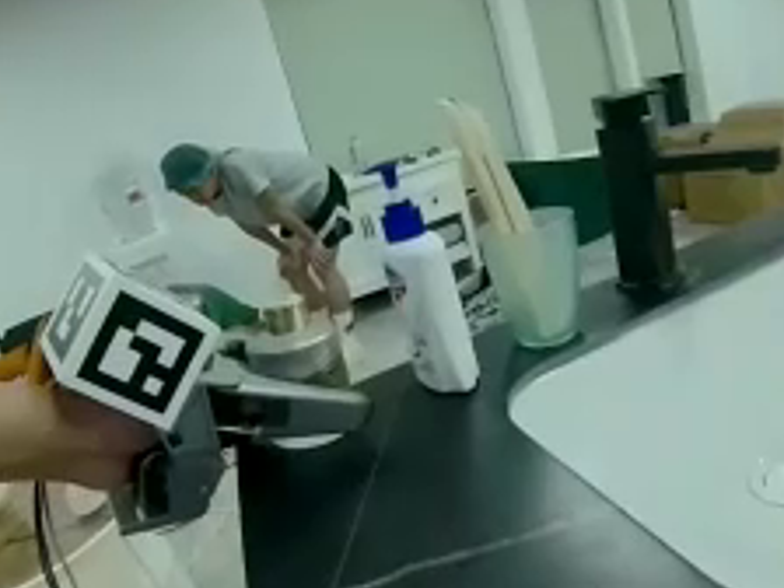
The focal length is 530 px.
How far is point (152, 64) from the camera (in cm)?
253.8
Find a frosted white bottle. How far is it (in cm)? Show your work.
Position in the image: (421, 281)
Opposite edges: (399, 199), (453, 391)
Size in the image = sqrt((453 - 399)^2 + (391 - 199)^2) = 199 px
True size ≈ 13.9 cm
Distance = focal length * true size / size in the image = 530 * 13.9 / 199 = 37.0 cm
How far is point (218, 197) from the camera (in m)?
2.097
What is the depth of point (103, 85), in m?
2.475
